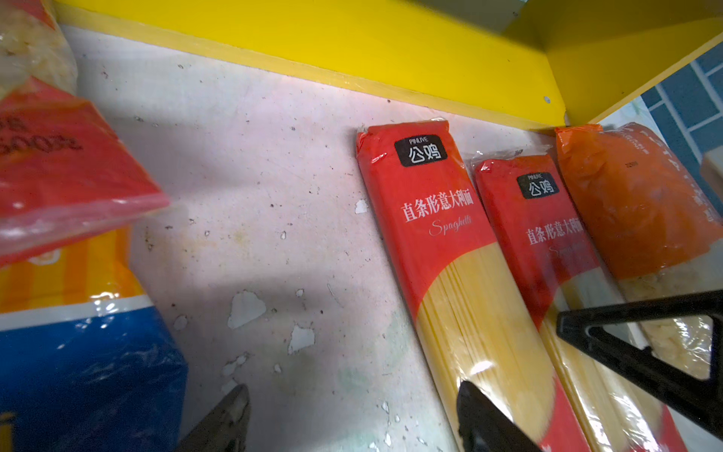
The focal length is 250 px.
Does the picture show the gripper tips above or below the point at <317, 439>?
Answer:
above
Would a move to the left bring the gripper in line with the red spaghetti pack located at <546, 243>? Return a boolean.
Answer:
false
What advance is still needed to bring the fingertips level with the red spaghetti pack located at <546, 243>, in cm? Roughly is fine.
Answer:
11 cm
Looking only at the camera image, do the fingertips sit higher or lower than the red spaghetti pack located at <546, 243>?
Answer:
lower
